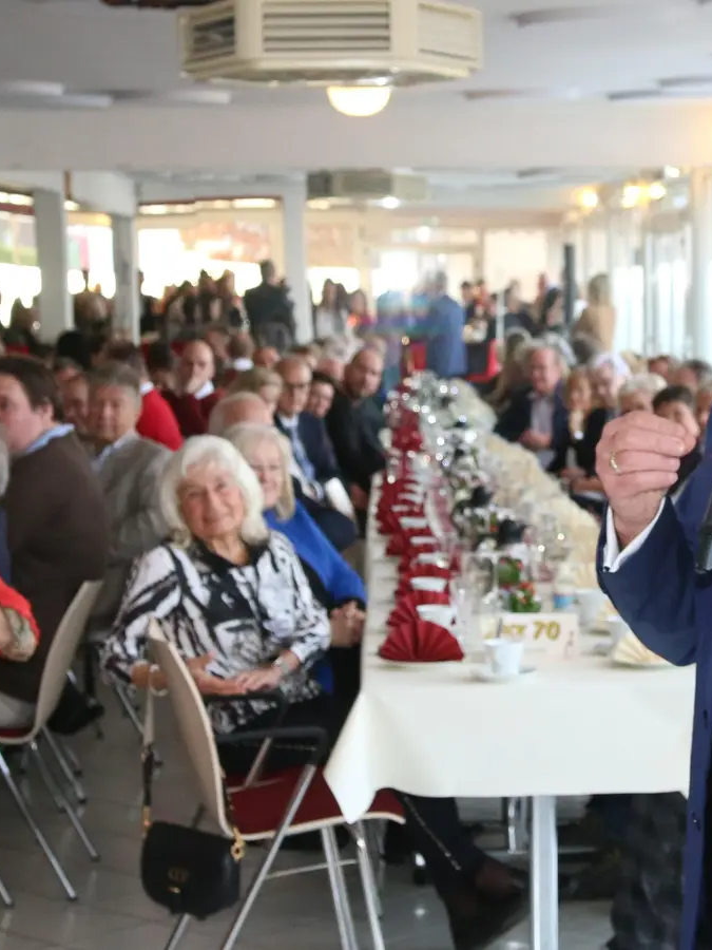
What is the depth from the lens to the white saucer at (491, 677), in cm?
398.2
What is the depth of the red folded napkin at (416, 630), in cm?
415.2
